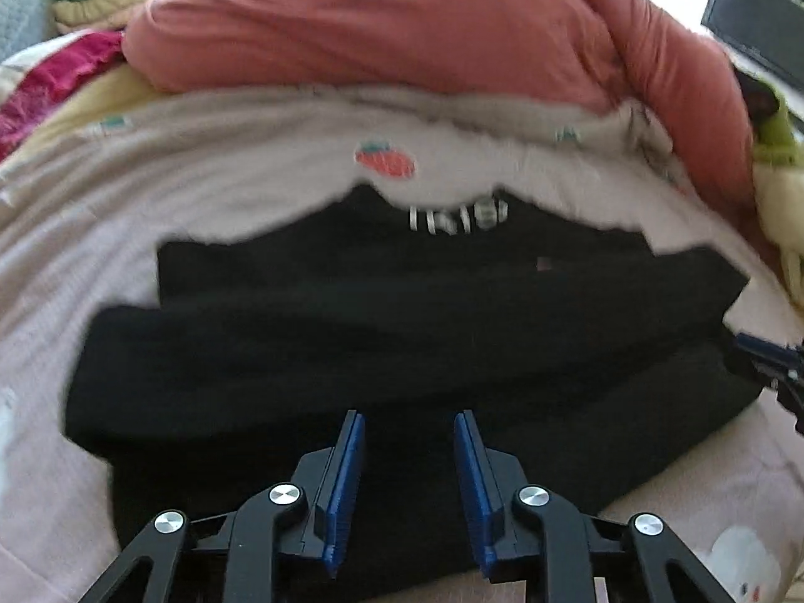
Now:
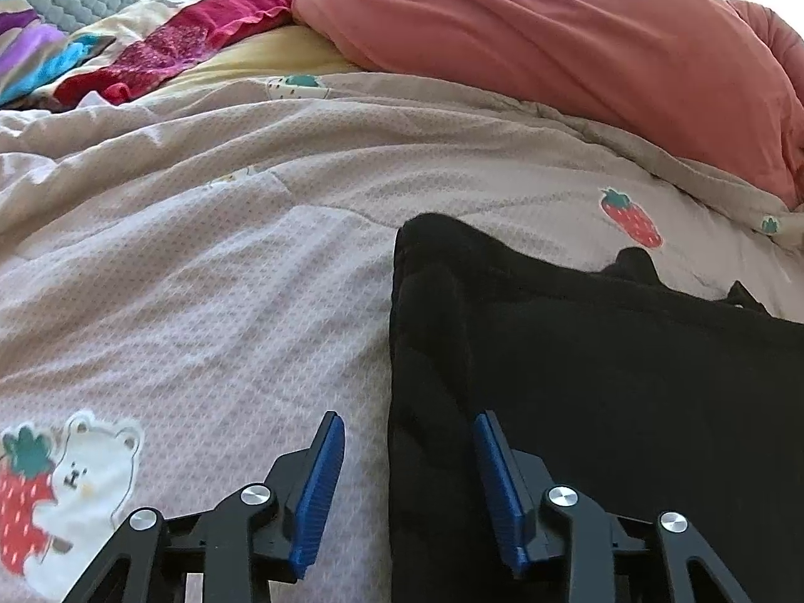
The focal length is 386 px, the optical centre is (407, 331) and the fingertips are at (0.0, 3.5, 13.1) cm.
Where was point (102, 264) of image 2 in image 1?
out of view
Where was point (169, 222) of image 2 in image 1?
[20, 258]
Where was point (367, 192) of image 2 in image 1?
[149, 200]
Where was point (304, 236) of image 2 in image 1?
[102, 243]
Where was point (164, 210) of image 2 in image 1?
[17, 250]
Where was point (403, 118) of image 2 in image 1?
[176, 136]
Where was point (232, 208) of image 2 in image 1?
[58, 238]
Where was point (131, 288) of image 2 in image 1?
[2, 308]
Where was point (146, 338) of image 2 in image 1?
[13, 336]
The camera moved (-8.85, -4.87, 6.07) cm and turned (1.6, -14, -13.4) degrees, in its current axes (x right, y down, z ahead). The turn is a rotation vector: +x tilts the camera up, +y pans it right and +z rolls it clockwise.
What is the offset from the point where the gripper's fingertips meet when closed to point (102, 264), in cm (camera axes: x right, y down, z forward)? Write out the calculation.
In image 1: out of view, so can't triangulate
Depth ~ 15.2 cm
Right of the camera ~ -15.8 cm
Down from the camera ~ -3.4 cm
From the fingertips = (right, down, depth) - fingertips = (-15.8, -3.4, 15.2) - (0.0, 3.5, 13.1) = (-15.8, -6.9, 2.1) cm
Between the fingers? no
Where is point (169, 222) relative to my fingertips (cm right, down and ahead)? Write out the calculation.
In image 1: (20, 258)
Lens distortion: too large to triangulate
Depth ~ 17.5 cm
Right of the camera ~ -13.0 cm
Down from the camera ~ -5.9 cm
From the fingertips = (right, down, depth) - fingertips = (-13.0, -5.9, 17.5) - (0.0, 3.5, 13.1) = (-13.0, -9.4, 4.4) cm
Between the fingers? no
